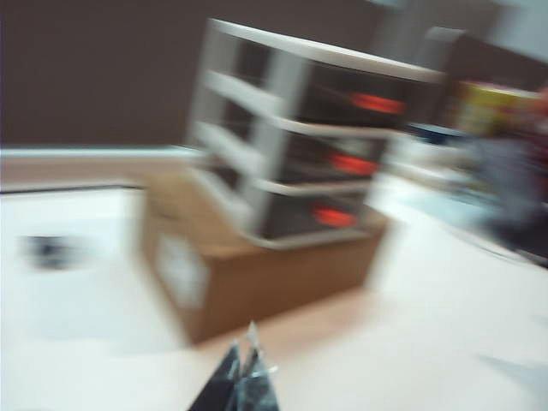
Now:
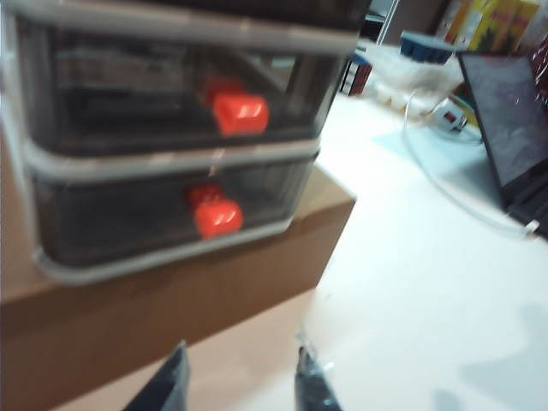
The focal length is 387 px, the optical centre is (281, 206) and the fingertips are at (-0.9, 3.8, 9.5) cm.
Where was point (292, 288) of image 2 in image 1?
[352, 281]
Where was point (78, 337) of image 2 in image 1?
[263, 283]
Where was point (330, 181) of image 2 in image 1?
[376, 212]
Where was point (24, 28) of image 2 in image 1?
[285, 134]
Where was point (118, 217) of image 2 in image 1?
[293, 215]
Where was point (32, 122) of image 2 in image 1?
[278, 170]
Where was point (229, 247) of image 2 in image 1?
[337, 241]
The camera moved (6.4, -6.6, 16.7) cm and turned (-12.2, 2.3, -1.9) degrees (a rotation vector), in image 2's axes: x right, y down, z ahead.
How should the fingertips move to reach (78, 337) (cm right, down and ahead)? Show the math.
In image 1: (263, 283)
Lens distortion: small
Without the rotation = (263, 283) rotated by (12.2, -2.3, 1.9) degrees = (247, 199)
Parallax in x = 247 - 78 = 169 px
Pixels from centre = 247 - 281 = -34 px
Depth = (focal length · move right - pixels from centre · move ahead) / parallax = (387 · 6.4 - (-34) · 16.7) / 169 = (2476.8 - (-567.8)) / 169 = 3044.6 / 169 = 18.0 cm
Right of the camera ≈ -9.3 cm
Down from the camera ≈ 6.0 cm
From the fingertips = (right, down, depth) - fingertips = (-9.3, 6.0, 18.0) - (-0.9, 3.8, 9.5) = (-8.4, 2.2, 8.5) cm
If I closed now, would that point be between the fingertips? no
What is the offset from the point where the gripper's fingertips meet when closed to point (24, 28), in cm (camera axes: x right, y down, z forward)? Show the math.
In image 1: (285, 134)
Lens distortion: small
Without the rotation = (285, 134) rotated by (12.2, -2.3, 1.9) degrees = (273, 44)
Parallax in x = 273 - 24 = 249 px
Pixels from centre = 273 - 281 = -8 px
Depth = (focal length · move right - pixels from centre · move ahead) / parallax = (387 · 6.4 - (-8) · 16.7) / 249 = (2476.8 - (-133.6)) / 249 = 2610.4 / 249 = 10.5 cm
Right of the camera = (x - centre x) · depth / focal length = (24 - 281) · 10.5 / 387 = -7.0 cm
Down from the camera = (y - centre y) · depth / focal length = (28 - 206) · 10.5 / 387 = -4.8 cm
From the fingertips = (right, down, depth) - fingertips = (-7.0, -4.8, 10.5) - (-0.9, 3.8, 9.5) = (-6.1, -8.6, 1.0) cm
If I closed now, would that point be between the fingertips? no
